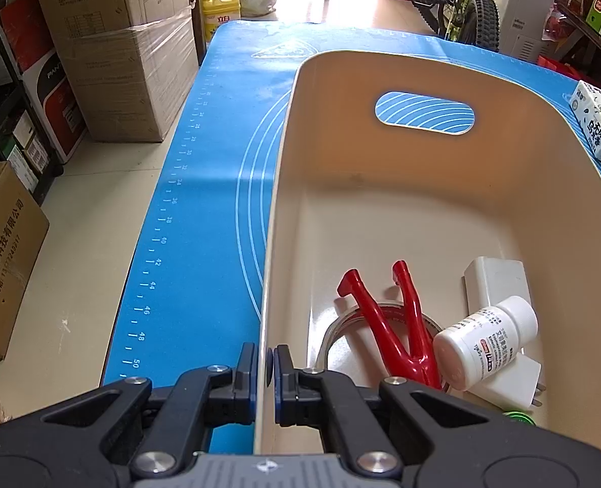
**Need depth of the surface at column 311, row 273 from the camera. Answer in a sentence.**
The surface at column 311, row 273 sits about 26.0 cm away.

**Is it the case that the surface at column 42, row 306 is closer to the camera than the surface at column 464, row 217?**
no

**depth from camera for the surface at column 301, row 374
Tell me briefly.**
Roughly 10.3 cm from the viewpoint.

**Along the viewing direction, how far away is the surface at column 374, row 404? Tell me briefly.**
Roughly 8.4 cm.

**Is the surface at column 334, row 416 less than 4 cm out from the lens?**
no

